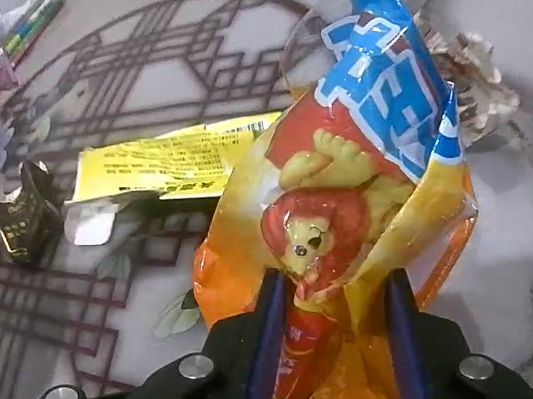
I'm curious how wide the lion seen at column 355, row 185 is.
2.7cm

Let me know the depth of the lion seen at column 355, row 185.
10.8cm

